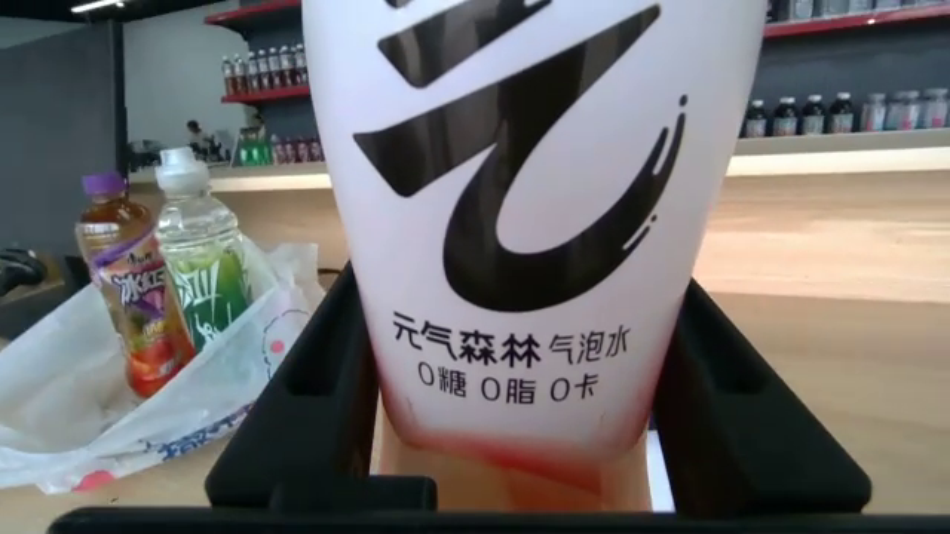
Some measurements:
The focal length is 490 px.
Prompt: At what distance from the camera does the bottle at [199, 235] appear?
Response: 40.8 cm

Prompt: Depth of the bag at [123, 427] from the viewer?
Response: 36.3 cm

